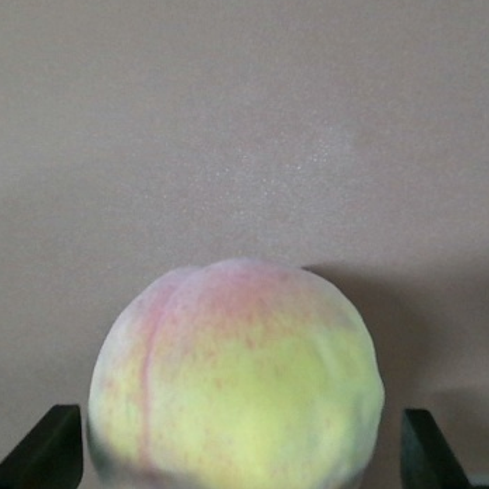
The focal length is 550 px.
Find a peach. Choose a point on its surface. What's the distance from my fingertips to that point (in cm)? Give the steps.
Where the fingertips would meet: pixel (246, 420), depth ≈ 16.4 cm
Peach: pixel (236, 402), depth ≈ 12.1 cm
Ahead = object depth − fingertip depth = 12.1 − 16.4 = -4.3 cm
Right of the fingertips ≈ 0.1 cm
Down from the fingertips ≈ -2.0 cm
Distance = √(ahead² + right² + down²) = √((-4.3)² + 0.1² + (-2.0)²) = 4.7 cm
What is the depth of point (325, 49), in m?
0.191
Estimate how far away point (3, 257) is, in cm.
22.6
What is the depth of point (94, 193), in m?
0.215
